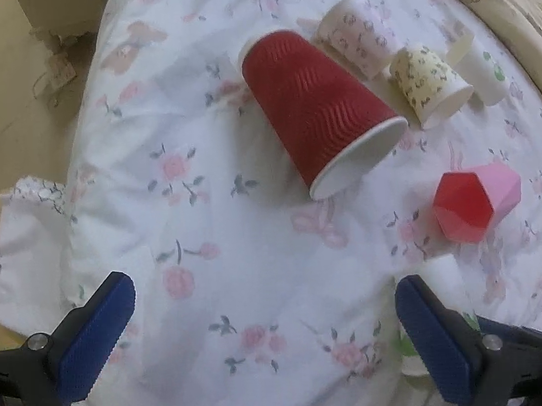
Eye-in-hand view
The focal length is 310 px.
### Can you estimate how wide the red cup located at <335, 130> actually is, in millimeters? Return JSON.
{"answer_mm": 68}

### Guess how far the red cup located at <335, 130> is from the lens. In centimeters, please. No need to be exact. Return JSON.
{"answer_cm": 18}

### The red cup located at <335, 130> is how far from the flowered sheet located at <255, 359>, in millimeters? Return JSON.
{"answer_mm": 158}

